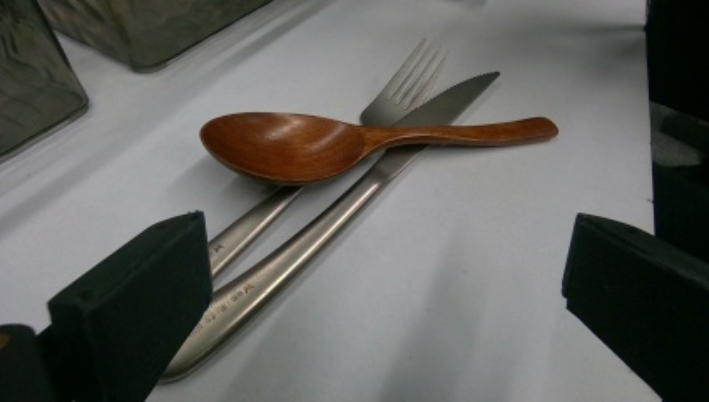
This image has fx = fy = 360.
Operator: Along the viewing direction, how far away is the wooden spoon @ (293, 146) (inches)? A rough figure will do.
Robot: 6 in
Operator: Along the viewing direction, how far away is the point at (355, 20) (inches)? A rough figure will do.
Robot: 10 in
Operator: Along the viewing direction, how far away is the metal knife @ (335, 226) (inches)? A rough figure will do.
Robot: 6 in
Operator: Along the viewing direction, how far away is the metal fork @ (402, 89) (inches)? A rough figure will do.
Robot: 8 in
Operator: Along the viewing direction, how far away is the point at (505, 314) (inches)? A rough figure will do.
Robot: 5 in
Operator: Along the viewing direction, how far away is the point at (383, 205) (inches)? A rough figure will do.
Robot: 6 in
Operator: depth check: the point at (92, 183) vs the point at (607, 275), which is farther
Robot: The point at (92, 183)
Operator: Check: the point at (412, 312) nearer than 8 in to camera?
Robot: Yes
